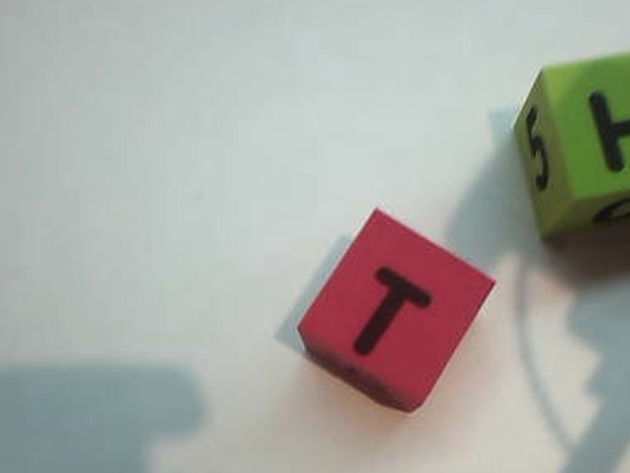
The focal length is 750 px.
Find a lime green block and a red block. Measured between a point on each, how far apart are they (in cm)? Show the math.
Lime green block: at (607, 128), depth: about 27.0 cm
Red block: at (387, 323), depth: about 25.4 cm
Offset across the image: about 10.6 cm
Depth offset = 27.0 - 25.4 = 1.6 cm
Straight-line distance = sqrt(offset across the image^2 + depth offset^2) = sqrt(10.6^2 + 1.6^2) = 10.7 cm
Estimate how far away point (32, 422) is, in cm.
29.2
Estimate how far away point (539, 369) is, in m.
0.302
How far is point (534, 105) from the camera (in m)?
0.289
